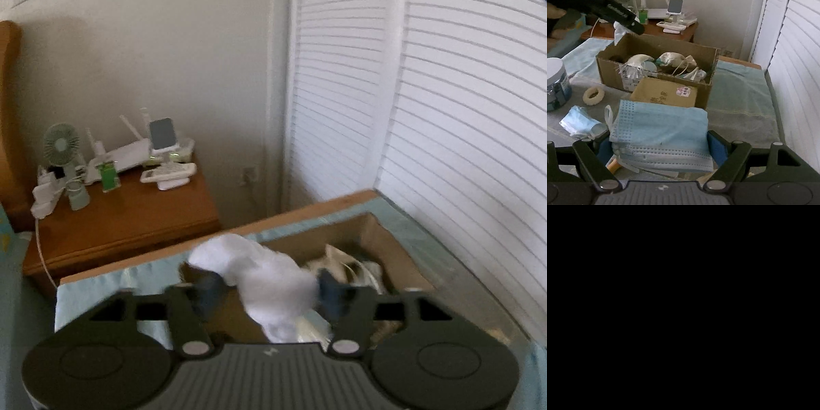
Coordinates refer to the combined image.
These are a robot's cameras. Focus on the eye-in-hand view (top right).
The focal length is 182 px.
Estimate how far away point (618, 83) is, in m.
0.35
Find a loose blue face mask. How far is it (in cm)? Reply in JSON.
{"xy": [582, 124], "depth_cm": 24.7}
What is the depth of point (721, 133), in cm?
27.9
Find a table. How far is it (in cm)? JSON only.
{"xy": [740, 115], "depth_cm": 31.0}
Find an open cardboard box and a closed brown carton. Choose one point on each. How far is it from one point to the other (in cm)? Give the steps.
Open cardboard box: pixel (701, 93), depth: about 29.3 cm
Closed brown carton: pixel (664, 92), depth: about 26.7 cm
Gap across the image: about 6.0 cm
Depth gap = 29.3 - 26.7 = 2.6 cm
Total distance = sqrt(gap across the image^2 + depth gap^2) = sqrt(6.0^2 + 2.6^2) = 6.5 cm
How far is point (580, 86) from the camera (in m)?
0.37
